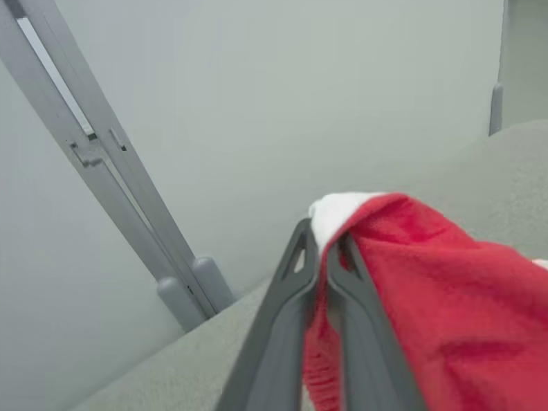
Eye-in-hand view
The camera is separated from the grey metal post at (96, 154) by 486 mm.
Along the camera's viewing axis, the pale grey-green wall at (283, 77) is 579 mm out.
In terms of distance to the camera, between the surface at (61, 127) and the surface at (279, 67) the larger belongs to the surface at (279, 67).
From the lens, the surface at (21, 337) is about 516 mm away.
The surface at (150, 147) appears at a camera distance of 516 mm.
